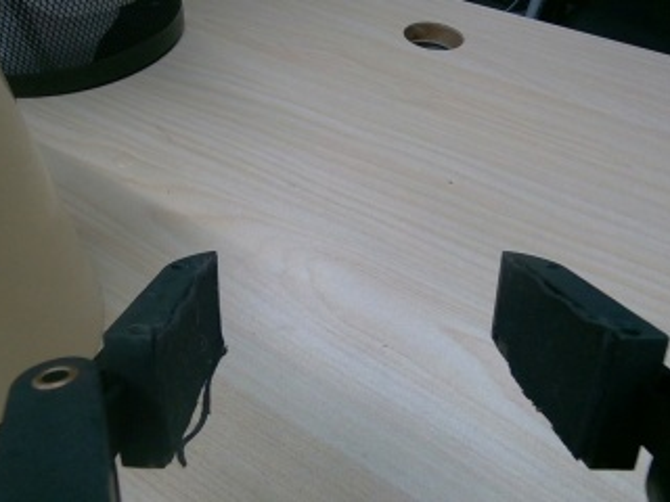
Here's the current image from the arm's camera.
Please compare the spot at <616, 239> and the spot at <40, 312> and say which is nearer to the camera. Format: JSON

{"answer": "spot at <40, 312>"}

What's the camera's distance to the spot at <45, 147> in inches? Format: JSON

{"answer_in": 10.3}

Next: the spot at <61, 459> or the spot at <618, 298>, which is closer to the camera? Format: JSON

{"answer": "spot at <61, 459>"}

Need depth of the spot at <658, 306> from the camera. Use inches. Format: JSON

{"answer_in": 8.7}

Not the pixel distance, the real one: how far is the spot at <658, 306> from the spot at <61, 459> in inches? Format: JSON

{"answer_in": 9.9}

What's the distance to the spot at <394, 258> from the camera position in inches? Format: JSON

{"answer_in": 8.9}

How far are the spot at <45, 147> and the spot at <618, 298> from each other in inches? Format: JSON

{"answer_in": 12.6}

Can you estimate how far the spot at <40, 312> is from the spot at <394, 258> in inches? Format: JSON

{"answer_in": 5.9}

